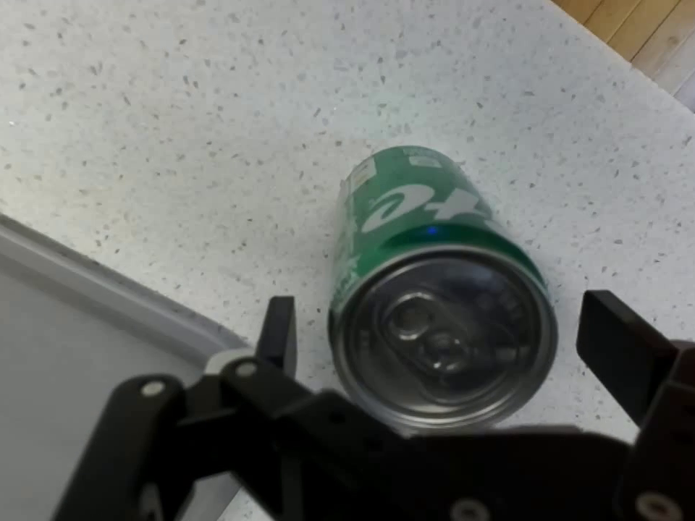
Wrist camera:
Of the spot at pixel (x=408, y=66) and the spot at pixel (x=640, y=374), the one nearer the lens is the spot at pixel (x=640, y=374).
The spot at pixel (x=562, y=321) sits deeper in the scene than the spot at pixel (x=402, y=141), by 3 cm.
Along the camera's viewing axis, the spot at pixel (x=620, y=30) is 111 cm out.
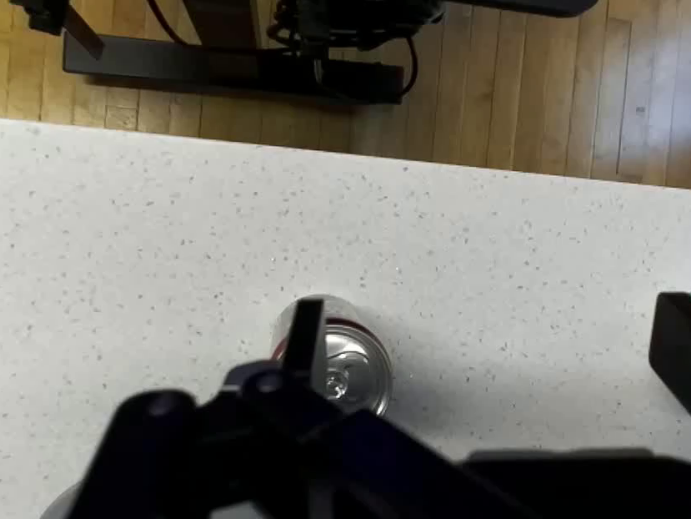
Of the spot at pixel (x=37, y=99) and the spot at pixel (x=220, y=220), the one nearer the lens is the spot at pixel (x=220, y=220).
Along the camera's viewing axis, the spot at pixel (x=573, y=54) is 141 cm out.
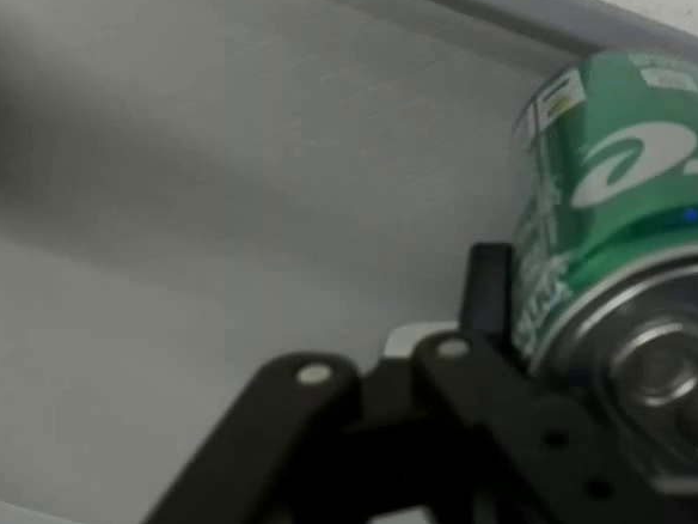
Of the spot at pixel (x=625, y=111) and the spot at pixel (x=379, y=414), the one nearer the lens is the spot at pixel (x=379, y=414).
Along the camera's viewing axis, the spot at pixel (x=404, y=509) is 12 cm out.
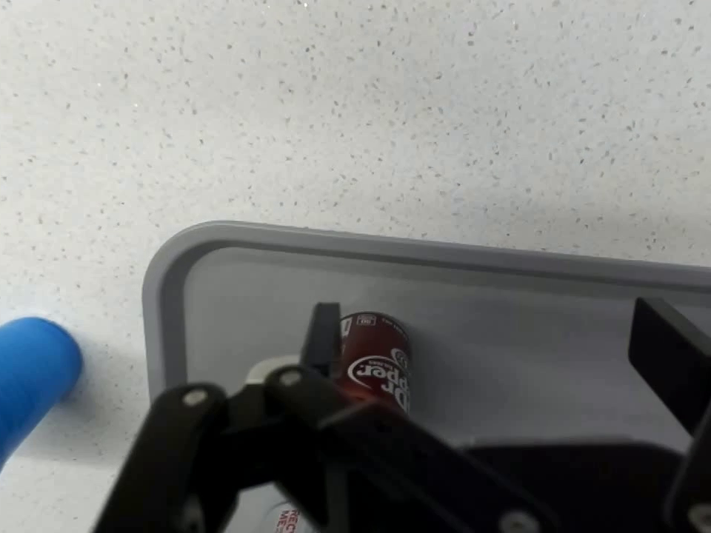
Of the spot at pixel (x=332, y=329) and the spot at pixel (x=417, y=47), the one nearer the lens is the spot at pixel (x=332, y=329).
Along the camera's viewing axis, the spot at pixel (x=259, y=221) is 33 cm out.
